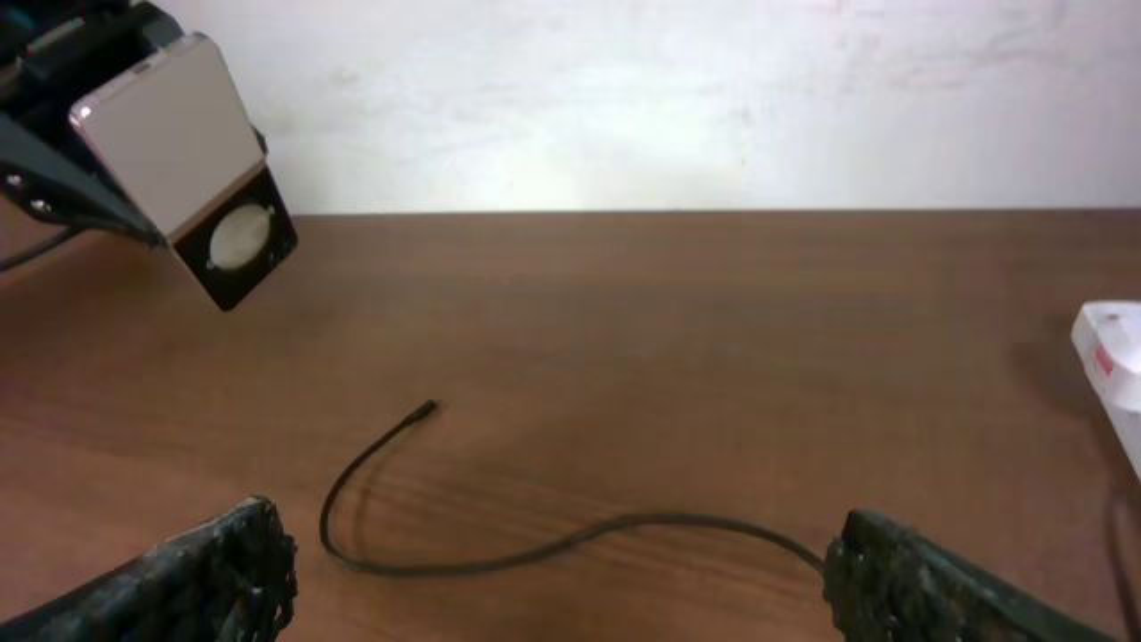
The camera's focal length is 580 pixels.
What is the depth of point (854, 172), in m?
0.551
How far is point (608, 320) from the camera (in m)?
0.485
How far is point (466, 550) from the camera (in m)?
0.323
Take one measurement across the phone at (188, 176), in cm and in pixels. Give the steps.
True size: about 7.1 cm
Endpoints: (143, 213), (251, 126)
Size in pixels = sqrt((251 - 143)^2 + (213 - 126)^2) = 139 px
